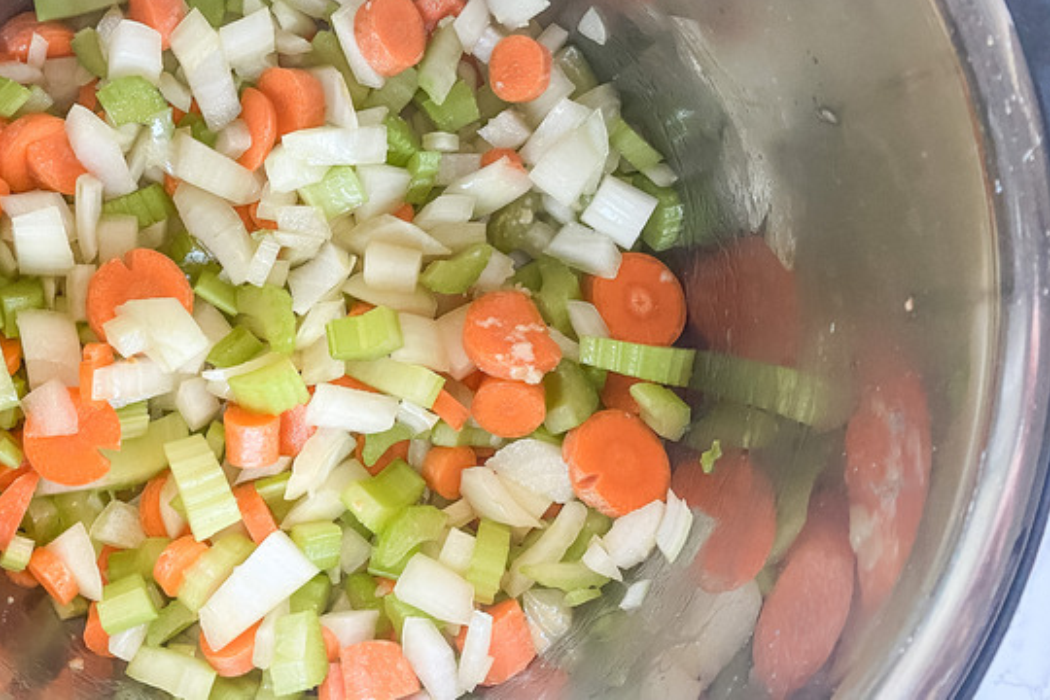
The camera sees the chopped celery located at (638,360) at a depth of 14.3in.
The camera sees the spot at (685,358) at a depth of 14.6in.
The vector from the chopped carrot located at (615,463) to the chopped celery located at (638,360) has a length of 1.0in.
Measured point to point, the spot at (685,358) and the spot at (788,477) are 1.7in apart.
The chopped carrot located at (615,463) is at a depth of 14.4in.
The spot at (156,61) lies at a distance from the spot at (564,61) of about 3.9in.
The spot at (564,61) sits 15.0in from the camera.
